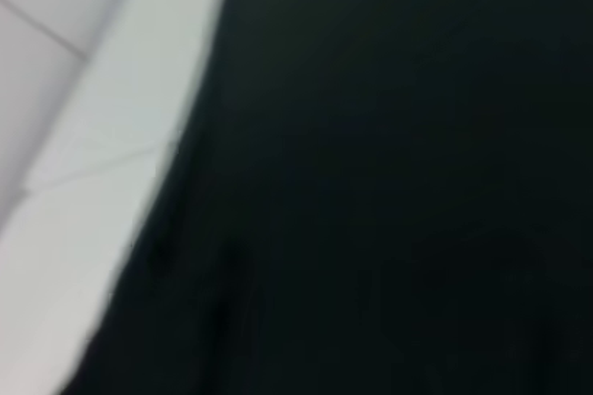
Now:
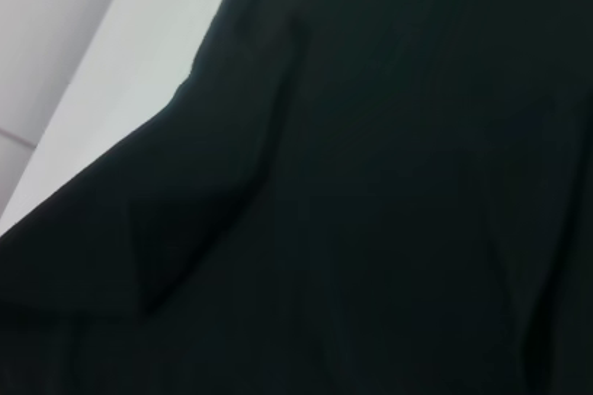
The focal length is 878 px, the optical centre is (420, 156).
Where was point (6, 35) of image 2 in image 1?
out of view
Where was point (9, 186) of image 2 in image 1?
out of view
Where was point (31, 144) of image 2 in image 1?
out of view
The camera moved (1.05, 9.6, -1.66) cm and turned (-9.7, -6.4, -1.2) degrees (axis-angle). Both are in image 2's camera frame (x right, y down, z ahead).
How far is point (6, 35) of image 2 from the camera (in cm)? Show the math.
In image 1: out of view, so can't triangulate
Depth ≈ 89.1 cm
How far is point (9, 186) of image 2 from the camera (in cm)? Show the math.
In image 1: out of view, so can't triangulate
Depth ≈ 90.0 cm
